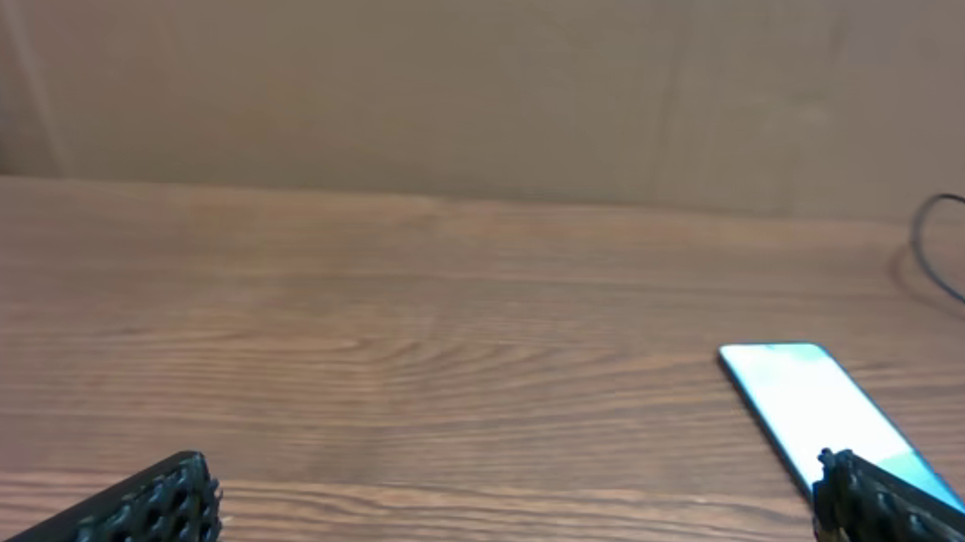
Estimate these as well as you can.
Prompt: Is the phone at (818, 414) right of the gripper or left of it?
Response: right

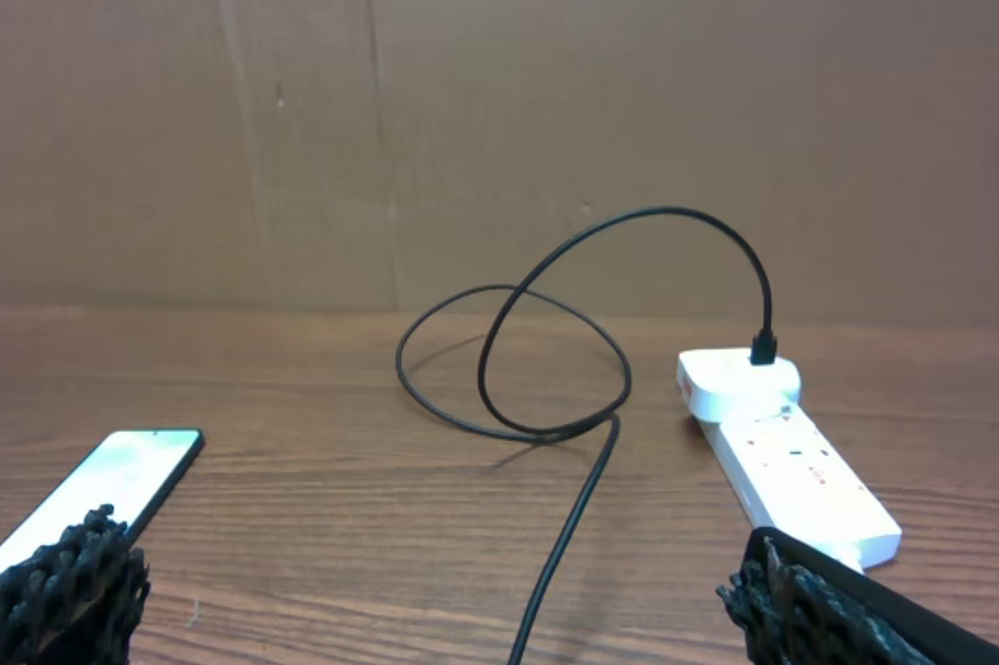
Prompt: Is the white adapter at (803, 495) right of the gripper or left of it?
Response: right

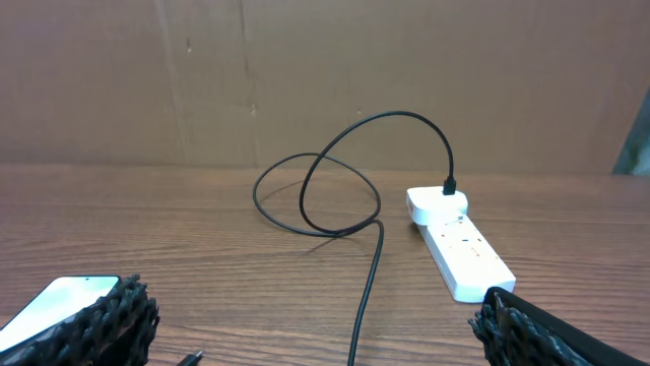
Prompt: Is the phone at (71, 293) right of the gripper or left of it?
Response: left

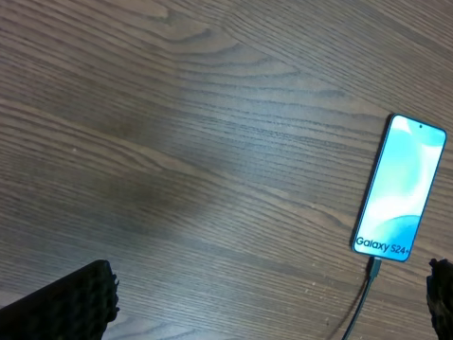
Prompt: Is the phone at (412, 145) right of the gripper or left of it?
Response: right

